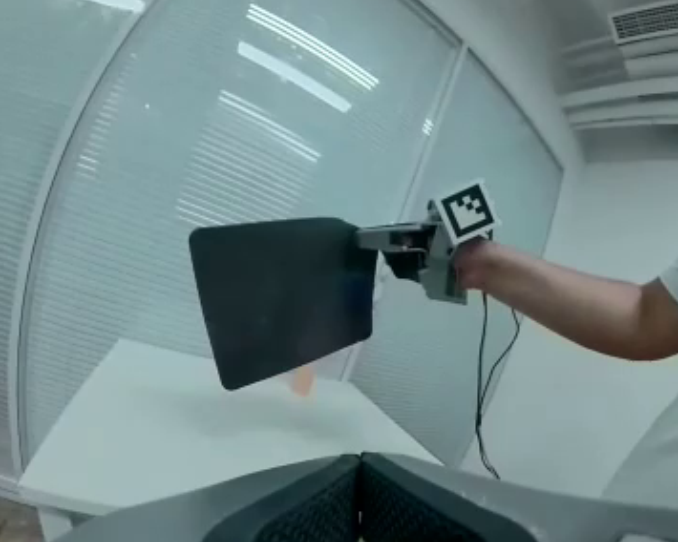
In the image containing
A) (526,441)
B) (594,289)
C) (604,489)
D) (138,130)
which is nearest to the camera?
(594,289)

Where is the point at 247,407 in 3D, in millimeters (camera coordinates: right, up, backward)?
(-231, -332, -650)

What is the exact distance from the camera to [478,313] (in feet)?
4.678

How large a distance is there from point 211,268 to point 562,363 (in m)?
1.867

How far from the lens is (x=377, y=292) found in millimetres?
1134

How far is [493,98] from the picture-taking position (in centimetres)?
134.4

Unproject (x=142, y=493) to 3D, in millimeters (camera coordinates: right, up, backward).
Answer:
(-282, -298, -291)

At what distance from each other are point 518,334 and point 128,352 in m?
1.984

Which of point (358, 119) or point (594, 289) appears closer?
point (594, 289)

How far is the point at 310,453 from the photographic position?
0.538m

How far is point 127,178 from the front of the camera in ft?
2.448

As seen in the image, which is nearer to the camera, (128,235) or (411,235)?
(411,235)

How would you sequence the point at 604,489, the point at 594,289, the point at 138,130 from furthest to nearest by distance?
1. the point at 604,489
2. the point at 138,130
3. the point at 594,289

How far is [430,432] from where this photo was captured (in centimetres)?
137.4

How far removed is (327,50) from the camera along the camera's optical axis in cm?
95.3

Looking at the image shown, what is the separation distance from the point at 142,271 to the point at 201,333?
10.26 inches

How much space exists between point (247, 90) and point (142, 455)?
3.306 feet

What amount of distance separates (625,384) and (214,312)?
1909 mm

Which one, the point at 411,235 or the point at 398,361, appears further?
the point at 398,361

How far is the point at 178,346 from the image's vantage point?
0.839m

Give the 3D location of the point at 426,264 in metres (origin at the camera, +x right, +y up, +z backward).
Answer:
(0.118, 0.010, -0.379)

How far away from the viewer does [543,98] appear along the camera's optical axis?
5.021 feet

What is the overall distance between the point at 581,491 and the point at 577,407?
49.0 cm
